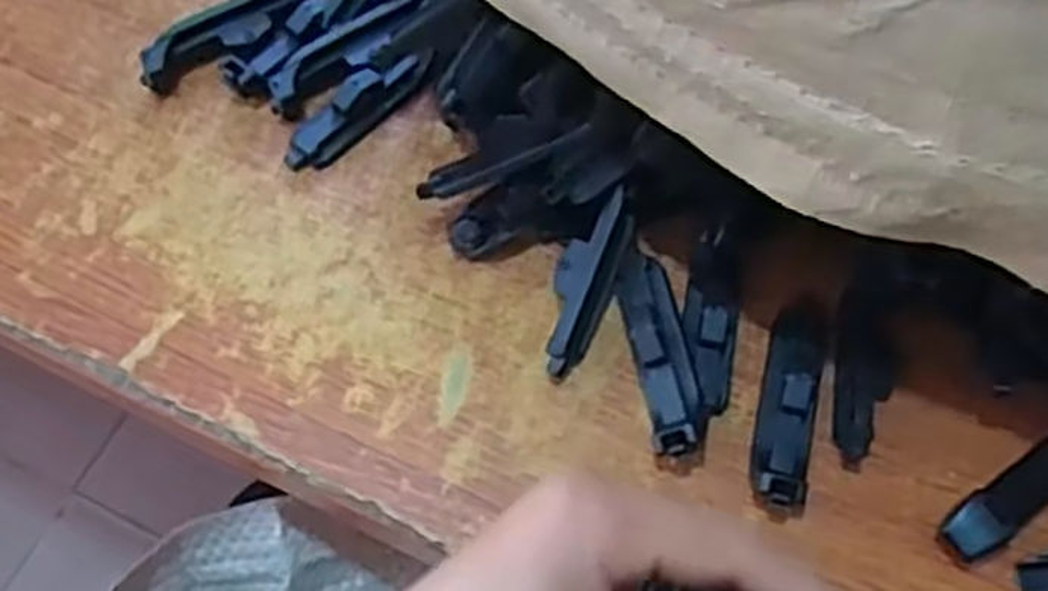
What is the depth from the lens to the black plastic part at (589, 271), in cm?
35.0
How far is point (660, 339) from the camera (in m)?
0.332
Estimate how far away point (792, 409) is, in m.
0.329
